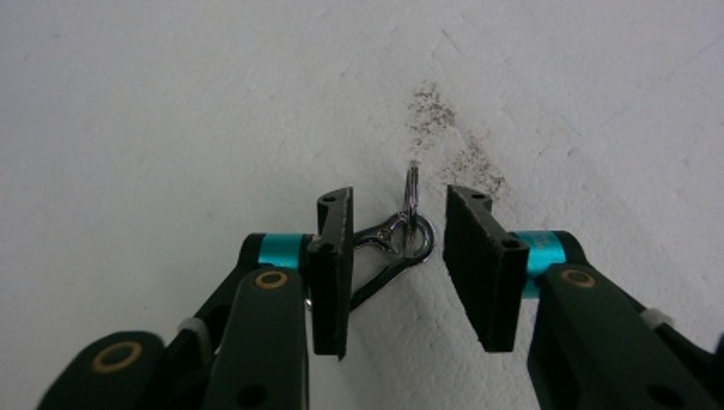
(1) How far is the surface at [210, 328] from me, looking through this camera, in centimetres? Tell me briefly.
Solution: The surface at [210, 328] has a depth from the camera of 7.0 cm.
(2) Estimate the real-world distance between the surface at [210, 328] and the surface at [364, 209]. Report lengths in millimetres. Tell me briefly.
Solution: Straight-line distance, the surface at [210, 328] to the surface at [364, 209]: 69 mm.
